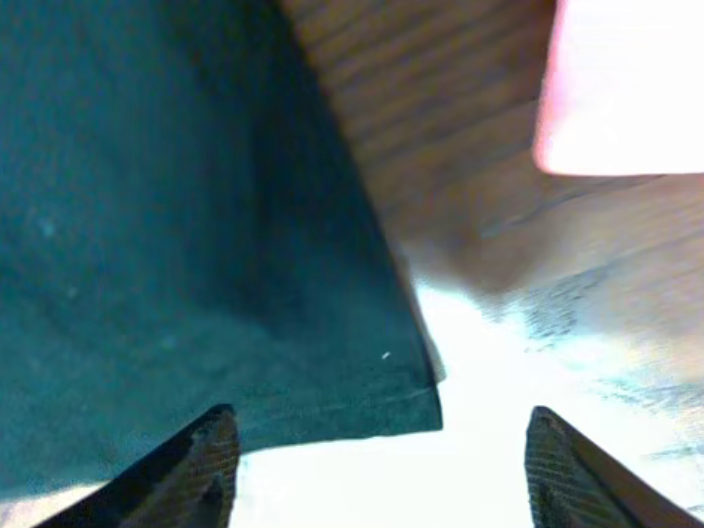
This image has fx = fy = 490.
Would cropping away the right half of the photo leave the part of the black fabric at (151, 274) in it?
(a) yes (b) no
(a)
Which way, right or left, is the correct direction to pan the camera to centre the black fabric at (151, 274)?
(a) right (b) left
(b)
